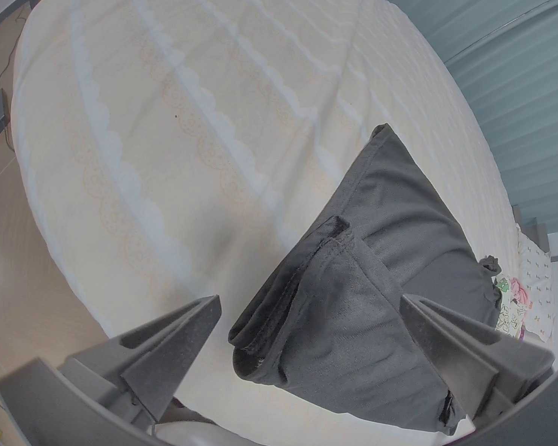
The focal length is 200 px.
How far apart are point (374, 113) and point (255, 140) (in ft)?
0.590

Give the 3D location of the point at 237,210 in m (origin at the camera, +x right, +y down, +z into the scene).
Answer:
(-0.029, -0.009, 0.137)

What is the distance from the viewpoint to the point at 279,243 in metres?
0.145

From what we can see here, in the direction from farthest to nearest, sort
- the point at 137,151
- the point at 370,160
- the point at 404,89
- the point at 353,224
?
the point at 404,89 → the point at 370,160 → the point at 353,224 → the point at 137,151

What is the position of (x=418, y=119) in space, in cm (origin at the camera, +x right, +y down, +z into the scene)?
(25.6, -19.0, 27.5)

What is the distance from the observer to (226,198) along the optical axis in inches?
5.33

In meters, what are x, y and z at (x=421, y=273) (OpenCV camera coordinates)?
(0.173, 0.067, 0.201)

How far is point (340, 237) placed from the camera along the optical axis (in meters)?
0.146

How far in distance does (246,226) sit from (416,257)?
19.2 cm

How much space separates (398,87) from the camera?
0.269m

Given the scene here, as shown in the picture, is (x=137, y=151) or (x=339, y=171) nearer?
(x=137, y=151)

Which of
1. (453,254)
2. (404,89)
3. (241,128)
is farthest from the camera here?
(404,89)

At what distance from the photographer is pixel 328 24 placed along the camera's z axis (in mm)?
226

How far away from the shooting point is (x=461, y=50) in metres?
0.596

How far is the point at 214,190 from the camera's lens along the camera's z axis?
13.3cm

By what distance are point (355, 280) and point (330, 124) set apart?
154mm

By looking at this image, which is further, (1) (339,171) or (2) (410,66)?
(2) (410,66)

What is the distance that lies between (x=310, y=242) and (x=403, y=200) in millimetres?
141

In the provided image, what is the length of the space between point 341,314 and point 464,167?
0.516m

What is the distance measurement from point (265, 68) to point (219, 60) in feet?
0.151

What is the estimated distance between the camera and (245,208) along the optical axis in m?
0.140

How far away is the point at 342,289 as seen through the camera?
14.3 cm

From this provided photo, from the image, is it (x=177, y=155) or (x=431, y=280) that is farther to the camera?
(x=431, y=280)
